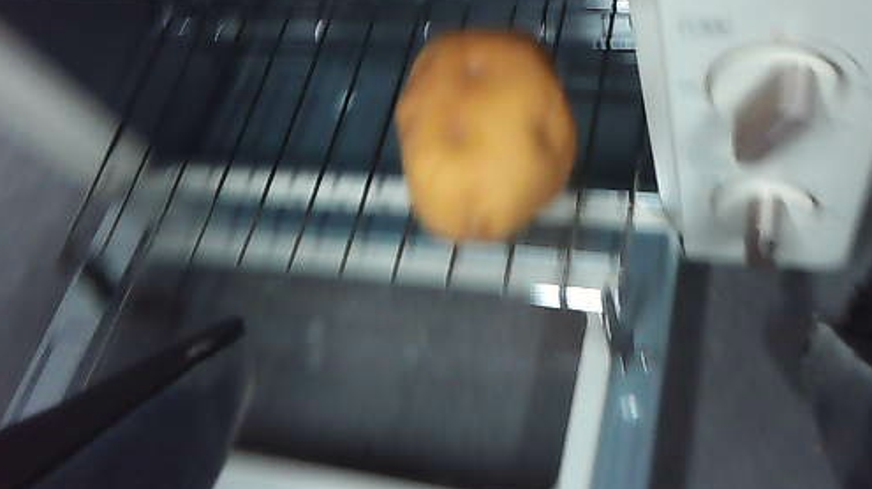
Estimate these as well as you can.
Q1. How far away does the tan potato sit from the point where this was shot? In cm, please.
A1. 26.5 cm.

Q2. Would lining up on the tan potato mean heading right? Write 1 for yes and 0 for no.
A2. 0

